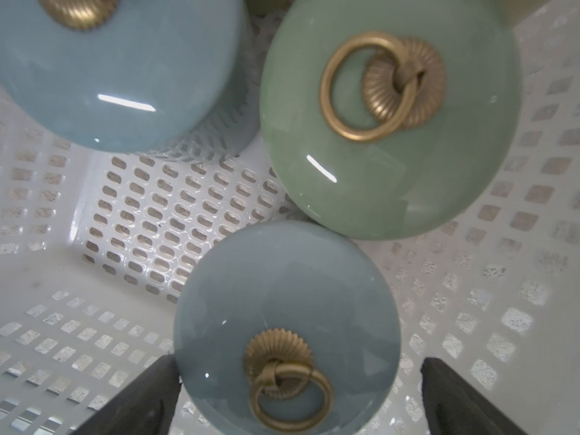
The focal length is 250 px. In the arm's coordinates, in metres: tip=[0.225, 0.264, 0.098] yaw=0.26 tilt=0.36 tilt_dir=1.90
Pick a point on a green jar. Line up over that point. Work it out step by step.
Green jar: pixel (390, 110)
Where the gripper would land: (301, 364)
Gap right in the picture ≈ 0.024 m
Gap up in the picture ≈ 0.081 m
Picture right, in the arm's axes = (cos(yaw), sin(yaw)) = (cos(0.26), sin(0.26)) = (0.966, 0.257)
Picture up, in the arm's axes = (-sin(yaw), cos(yaw)) = (-0.257, 0.966)
Move = gap right × picture right + gap up × picture up = 0.024 × (0.966, 0.257) + 0.081 × (-0.257, 0.966) = (0.002, 0.084) m
New position = tip + move = (0.225, 0.264) + (0.002, 0.084) = (0.227, 0.348) m
Distance to move = √(0.002² + 0.084²) = 0.084 m
Lined up before moving (within 0.02 m)? 0.084 ≥ 0.02, so no
